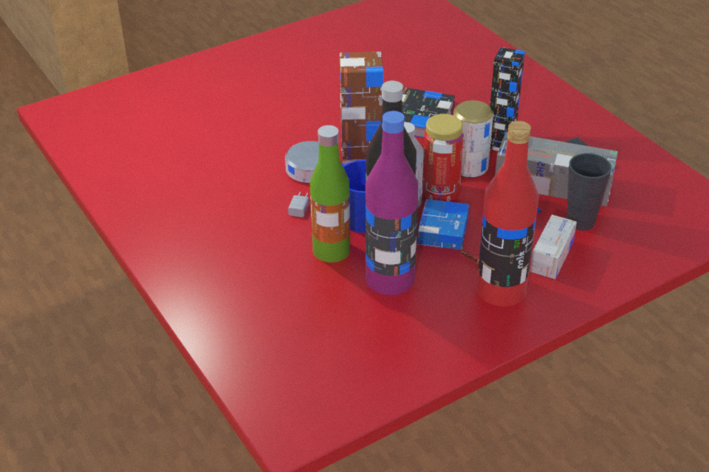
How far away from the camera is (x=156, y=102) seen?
2034mm

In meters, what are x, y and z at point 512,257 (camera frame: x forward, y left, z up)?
(1.539, -0.229, -0.032)

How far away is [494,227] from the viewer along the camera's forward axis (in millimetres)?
1513

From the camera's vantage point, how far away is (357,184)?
1775 mm

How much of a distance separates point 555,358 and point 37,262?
1371mm

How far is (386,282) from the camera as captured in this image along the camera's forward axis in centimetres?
160.6

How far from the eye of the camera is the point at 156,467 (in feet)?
7.60

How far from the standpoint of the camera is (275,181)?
1841 mm

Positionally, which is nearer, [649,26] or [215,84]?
[215,84]

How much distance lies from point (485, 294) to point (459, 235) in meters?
0.12

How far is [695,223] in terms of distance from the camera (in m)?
1.75

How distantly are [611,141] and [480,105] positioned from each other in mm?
287

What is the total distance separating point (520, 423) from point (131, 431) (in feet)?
2.87

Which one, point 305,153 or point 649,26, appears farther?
point 649,26

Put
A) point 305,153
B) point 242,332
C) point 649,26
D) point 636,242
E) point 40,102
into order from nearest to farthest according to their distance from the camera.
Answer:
1. point 242,332
2. point 636,242
3. point 305,153
4. point 40,102
5. point 649,26

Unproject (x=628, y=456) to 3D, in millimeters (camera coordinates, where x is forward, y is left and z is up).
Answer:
(2329, -600, -483)

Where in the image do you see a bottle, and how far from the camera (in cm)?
(391, 214), 151.9 cm

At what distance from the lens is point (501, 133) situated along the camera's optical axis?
187.7 cm
